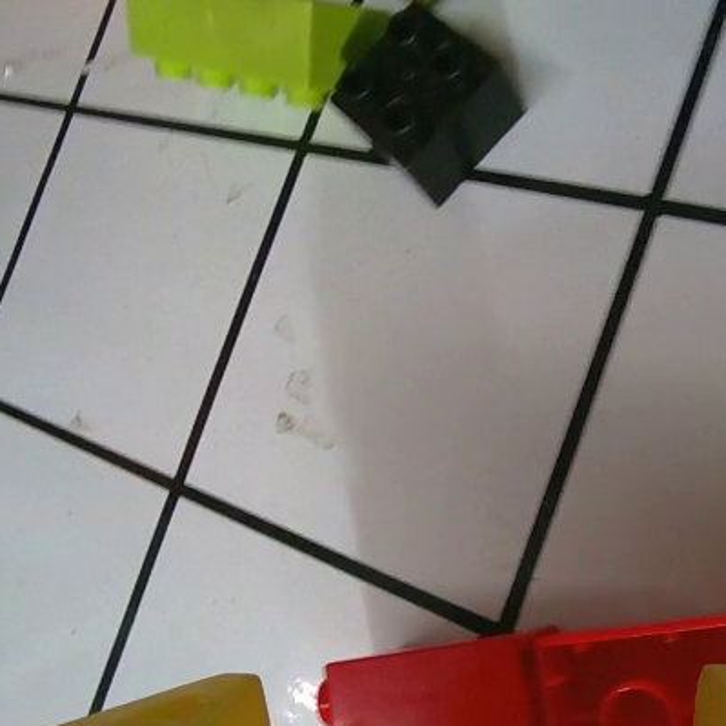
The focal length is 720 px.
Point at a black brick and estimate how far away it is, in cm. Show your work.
Position in the image: (428, 93)
Opposite edges: (369, 49), (488, 150)
Apparent span = √((488 − 369)² + (150 − 49)²) = 156 px
Actual span ≈ 3.6 cm
Depth = focal length × actual span ÷ apparent span = 720 × 3.6 ÷ 156 = 16.6 cm
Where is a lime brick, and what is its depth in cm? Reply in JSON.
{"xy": [228, 44], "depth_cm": 17.3}
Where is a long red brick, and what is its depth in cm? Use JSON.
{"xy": [645, 719], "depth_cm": 12.2}
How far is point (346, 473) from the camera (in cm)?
17.6
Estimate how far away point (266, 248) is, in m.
0.20
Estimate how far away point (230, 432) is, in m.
0.19
